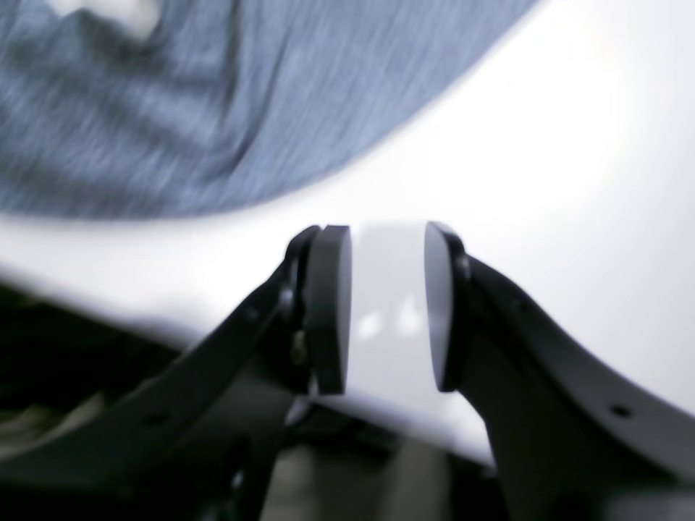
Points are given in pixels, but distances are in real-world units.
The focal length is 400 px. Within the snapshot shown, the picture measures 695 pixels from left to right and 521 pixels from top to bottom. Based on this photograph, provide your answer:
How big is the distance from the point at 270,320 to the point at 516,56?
0.723 ft

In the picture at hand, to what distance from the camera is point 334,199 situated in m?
0.22

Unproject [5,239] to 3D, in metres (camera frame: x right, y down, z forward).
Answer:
(-0.163, -0.010, 0.205)

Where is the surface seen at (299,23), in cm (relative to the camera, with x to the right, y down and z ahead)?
(-2.4, -12.3, 20.8)

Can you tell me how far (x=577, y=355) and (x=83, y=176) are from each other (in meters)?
0.23

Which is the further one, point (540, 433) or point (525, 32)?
point (525, 32)

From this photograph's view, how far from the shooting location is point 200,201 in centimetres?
21.2

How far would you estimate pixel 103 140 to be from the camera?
207 mm

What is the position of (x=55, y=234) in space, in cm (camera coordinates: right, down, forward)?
(-14.2, -1.3, 20.8)

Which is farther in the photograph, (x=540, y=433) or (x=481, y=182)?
(x=481, y=182)

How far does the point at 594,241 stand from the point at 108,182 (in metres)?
0.27

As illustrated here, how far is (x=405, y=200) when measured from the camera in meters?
0.22

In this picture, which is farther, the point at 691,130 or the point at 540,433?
the point at 691,130

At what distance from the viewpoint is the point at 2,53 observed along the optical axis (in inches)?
7.96

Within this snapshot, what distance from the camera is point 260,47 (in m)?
0.21

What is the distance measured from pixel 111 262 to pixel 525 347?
20.8 centimetres

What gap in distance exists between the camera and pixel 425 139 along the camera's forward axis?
0.713 feet

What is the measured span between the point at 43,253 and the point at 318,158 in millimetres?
142

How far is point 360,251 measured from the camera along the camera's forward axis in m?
0.22

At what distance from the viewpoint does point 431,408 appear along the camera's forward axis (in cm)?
22.3

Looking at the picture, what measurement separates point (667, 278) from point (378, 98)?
212 millimetres
